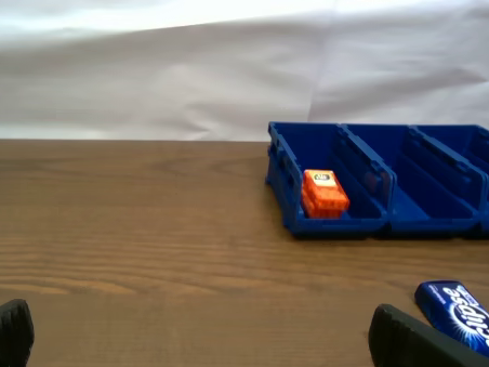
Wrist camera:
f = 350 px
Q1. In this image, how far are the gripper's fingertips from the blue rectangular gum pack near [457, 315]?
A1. Approx. 28.1 cm.

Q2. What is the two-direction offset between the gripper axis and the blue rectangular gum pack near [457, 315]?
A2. Right by 19.9 cm; down by 13.3 cm.

